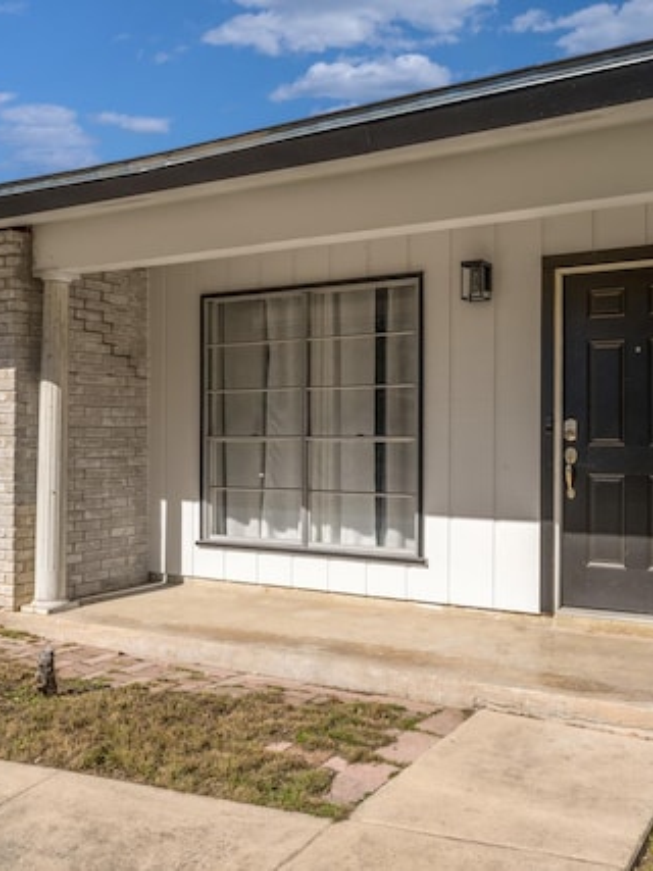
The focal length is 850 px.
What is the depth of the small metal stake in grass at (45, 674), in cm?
410.9
